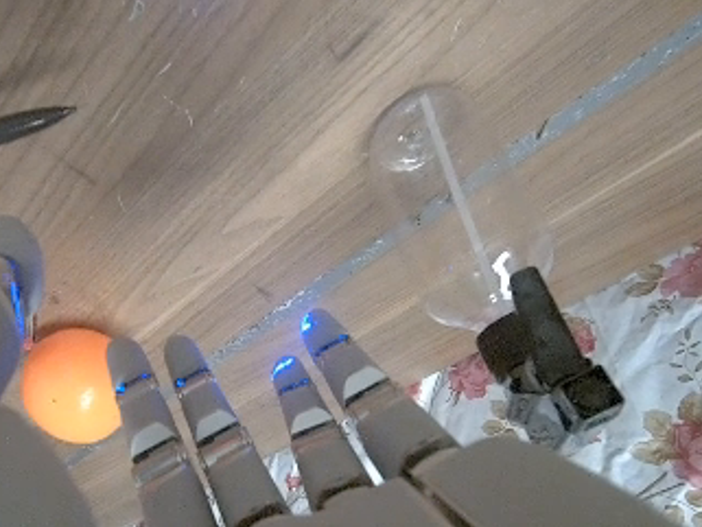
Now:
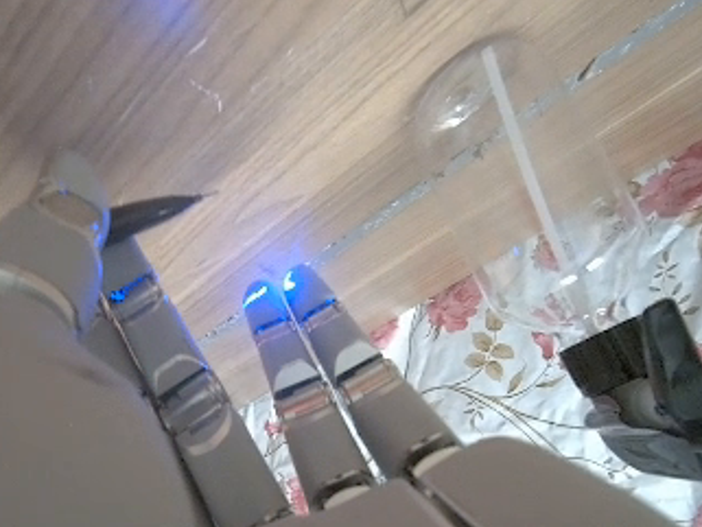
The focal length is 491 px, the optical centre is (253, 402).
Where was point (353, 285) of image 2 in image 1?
[357, 329]
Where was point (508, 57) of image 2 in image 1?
[449, 106]
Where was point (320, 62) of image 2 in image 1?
[270, 92]
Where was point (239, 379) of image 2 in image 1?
[257, 419]
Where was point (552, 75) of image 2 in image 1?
[504, 130]
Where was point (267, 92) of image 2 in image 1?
[229, 114]
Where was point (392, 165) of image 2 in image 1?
[364, 200]
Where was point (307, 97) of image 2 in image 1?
[265, 122]
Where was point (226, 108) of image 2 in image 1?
[196, 123]
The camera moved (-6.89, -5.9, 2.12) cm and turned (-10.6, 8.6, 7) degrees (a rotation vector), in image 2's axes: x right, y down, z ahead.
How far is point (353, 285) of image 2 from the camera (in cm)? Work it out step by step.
Same point in image 1: (357, 329)
Lens distortion: small, but non-square pixels can throw off triangulation
Depth: about 41.2 cm
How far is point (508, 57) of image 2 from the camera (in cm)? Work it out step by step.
Same point in image 1: (449, 106)
Lens distortion: small, but non-square pixels can throw off triangulation
Depth: about 21.5 cm
